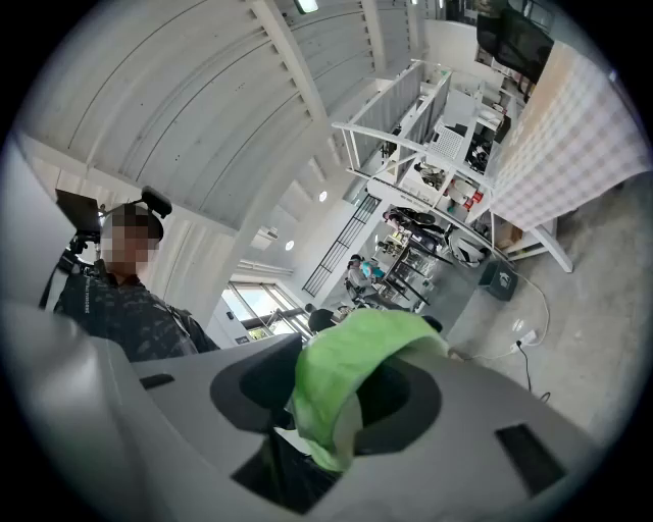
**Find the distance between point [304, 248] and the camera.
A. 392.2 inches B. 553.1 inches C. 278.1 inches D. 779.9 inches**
C

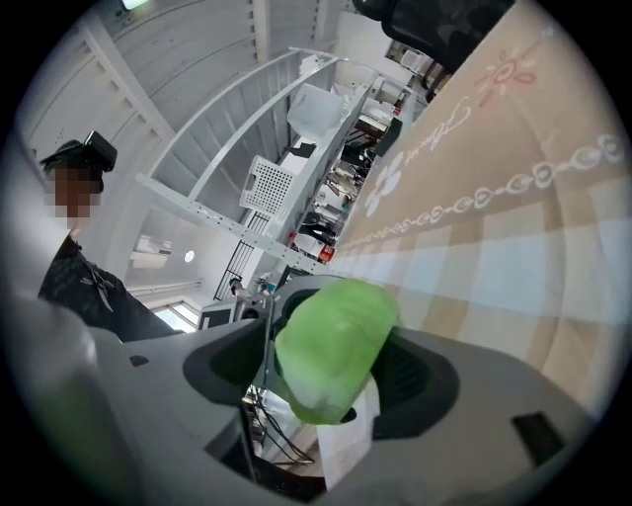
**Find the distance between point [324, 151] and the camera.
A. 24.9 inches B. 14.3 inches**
A

